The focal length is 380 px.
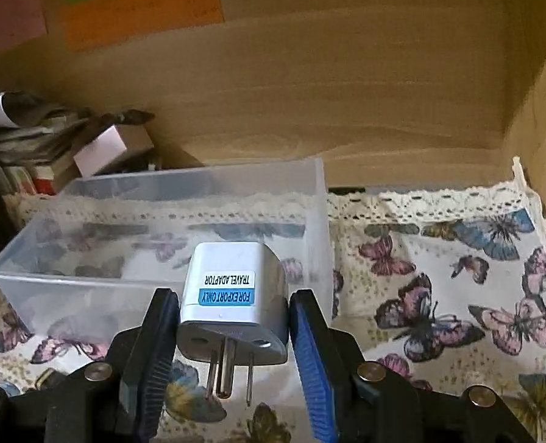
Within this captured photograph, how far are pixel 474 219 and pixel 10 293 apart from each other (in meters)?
0.414

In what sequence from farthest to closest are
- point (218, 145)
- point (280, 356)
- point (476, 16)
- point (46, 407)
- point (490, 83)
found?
point (218, 145)
point (490, 83)
point (476, 16)
point (280, 356)
point (46, 407)

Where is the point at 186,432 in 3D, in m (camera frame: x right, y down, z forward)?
(-0.050, 0.130, 0.200)

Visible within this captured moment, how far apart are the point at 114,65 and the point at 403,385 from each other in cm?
45.4

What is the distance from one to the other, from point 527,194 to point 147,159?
419 mm

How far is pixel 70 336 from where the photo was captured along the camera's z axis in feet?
0.844

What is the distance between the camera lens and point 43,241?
0.301 meters

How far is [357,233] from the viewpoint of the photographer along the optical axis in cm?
35.4

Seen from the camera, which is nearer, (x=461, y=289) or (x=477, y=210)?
(x=461, y=289)

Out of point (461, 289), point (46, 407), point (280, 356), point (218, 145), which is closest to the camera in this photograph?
point (46, 407)

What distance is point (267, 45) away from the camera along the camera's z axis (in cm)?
37.2

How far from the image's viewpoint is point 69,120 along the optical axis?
1.309 ft

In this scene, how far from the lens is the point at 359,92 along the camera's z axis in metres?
0.387

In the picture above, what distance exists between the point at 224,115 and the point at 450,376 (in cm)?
35.3

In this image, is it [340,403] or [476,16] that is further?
[476,16]

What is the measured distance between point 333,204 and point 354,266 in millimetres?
86

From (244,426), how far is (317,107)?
32.7cm

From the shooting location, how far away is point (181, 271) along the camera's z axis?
33.1 centimetres

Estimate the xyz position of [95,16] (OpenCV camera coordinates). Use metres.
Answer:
(-0.206, -0.247, 0.367)

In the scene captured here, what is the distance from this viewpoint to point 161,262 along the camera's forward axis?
13.59 inches

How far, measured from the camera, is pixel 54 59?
40.1cm

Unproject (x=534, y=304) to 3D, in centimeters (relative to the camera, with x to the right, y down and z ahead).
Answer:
(21.3, 6.7, 24.6)
